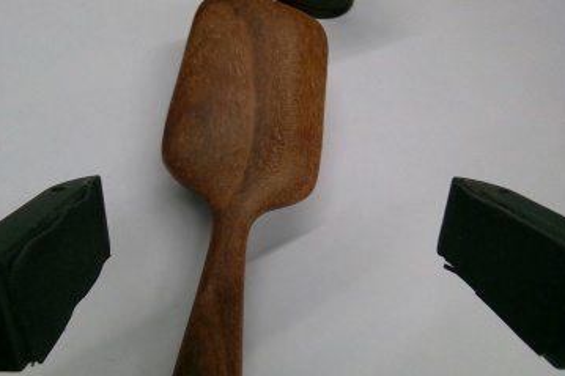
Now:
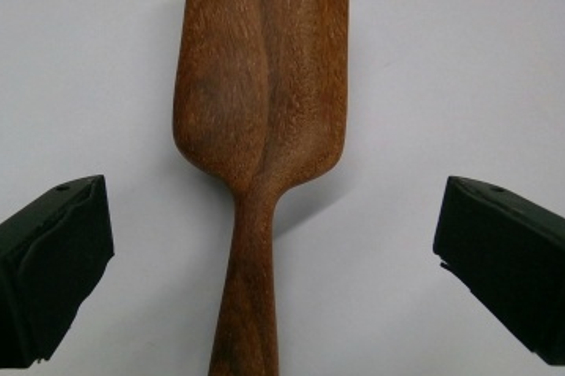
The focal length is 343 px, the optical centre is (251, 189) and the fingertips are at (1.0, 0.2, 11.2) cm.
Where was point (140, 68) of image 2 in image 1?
[135, 95]
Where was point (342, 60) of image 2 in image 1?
[319, 106]
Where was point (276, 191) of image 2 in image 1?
[253, 211]
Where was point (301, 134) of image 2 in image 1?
[280, 163]
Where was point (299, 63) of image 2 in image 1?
[283, 102]
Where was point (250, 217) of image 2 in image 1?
[227, 232]
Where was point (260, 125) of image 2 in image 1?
[244, 150]
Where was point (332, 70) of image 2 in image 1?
[311, 112]
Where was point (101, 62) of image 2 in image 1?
[99, 84]
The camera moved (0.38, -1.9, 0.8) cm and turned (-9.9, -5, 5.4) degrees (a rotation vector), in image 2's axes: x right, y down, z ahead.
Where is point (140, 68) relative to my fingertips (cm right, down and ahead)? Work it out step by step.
Same point in image 1: (135, 95)
Lens distortion: small
With the camera's turn undone = (135, 95) rotated by (9.9, 5, -5.4) degrees = (150, 42)
Parallax in y = 42 - 68 = -26 px
Pixels from centre = 42 - 189 = -147 px
Depth = (focal length * move down - pixels from centre * move ahead) / parallax = (343 * (-1.9) - (-147) * 0.8) / (-26) = (-651.7 - (-117.6)) / (-26) = -534.1 / (-26) = 20.5 cm
Right of the camera = (x - centre x) * depth / focal length = (140 - 251) * 20.5 / 343 = -6.6 cm
Down from the camera = (y - centre y) * depth / focal length = (68 - 189) * 20.5 / 343 = -7.2 cm
Offset = (right, down, depth) - fingertips = (-6.6, -7.2, 20.5) - (1.0, 0.2, 11.2) = (-7.6, -7.4, 9.3) cm
Would the fingertips close on that exact spot? no
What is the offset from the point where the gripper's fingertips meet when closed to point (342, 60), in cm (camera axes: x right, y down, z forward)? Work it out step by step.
Same point in image 1: (319, 106)
Lens distortion: small
With the camera's turn undone = (319, 106) rotated by (9.9, 5, -5.4) degrees = (344, 29)
Parallax in y = 29 - 60 = -31 px
Pixels from centre = 29 - 189 = -160 px
Depth = (focal length * move down - pixels from centre * move ahead) / parallax = (343 * (-1.9) - (-160) * 0.8) / (-31) = (-651.7 - (-128)) / (-31) = -523.7 / (-31) = 16.9 cm
Right of the camera = (x - centre x) * depth / focal length = (342 - 251) * 16.9 / 343 = 4.5 cm
Down from the camera = (y - centre y) * depth / focal length = (60 - 189) * 16.9 / 343 = -6.4 cm
Offset = (right, down, depth) - fingertips = (4.5, -6.4, 16.9) - (1.0, 0.2, 11.2) = (3.5, -6.6, 5.7) cm
Would the fingertips close on that exact spot? no
